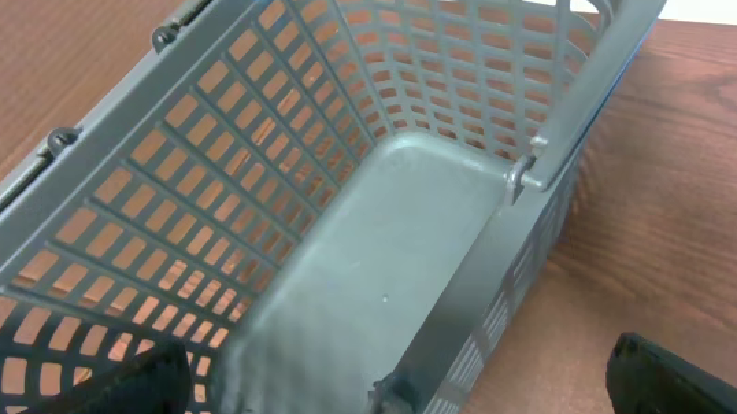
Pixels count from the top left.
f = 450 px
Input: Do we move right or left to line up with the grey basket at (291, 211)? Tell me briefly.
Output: Left, I think.
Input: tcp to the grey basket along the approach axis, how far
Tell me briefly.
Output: Close to 34.1 cm.
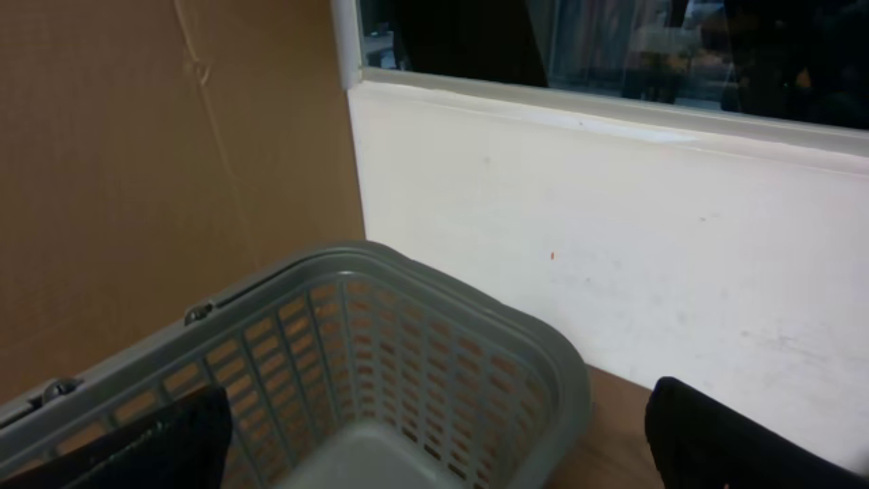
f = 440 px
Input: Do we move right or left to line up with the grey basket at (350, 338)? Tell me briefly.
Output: Left, I think.
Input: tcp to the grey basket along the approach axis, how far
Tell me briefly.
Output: Close to 31.5 cm.
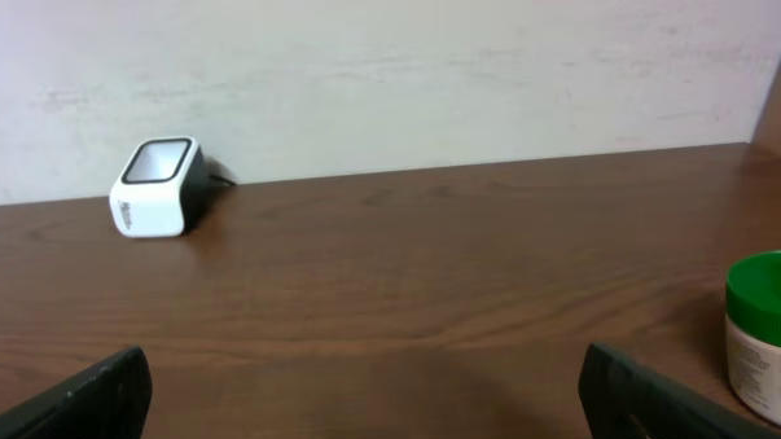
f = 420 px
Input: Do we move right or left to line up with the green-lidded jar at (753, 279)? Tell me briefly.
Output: Right, I think.
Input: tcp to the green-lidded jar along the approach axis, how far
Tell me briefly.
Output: Close to 13.8 cm.
